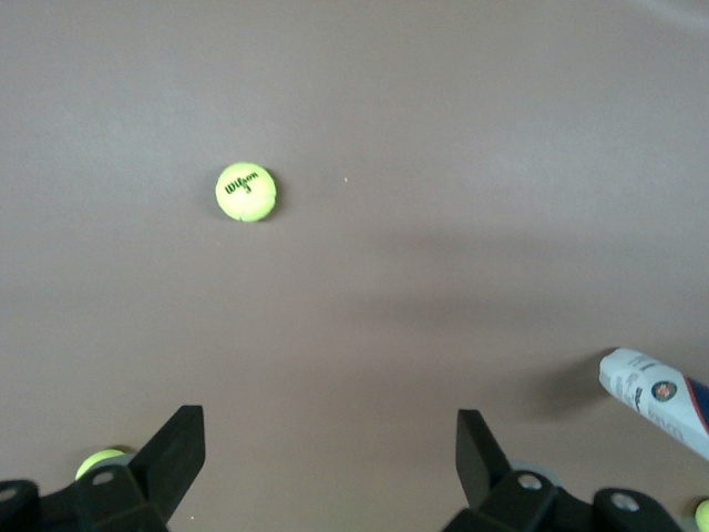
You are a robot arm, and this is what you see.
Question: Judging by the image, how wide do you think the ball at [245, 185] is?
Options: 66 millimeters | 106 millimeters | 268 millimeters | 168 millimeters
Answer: 66 millimeters

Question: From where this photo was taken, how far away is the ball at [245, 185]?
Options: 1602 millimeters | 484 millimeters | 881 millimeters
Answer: 484 millimeters

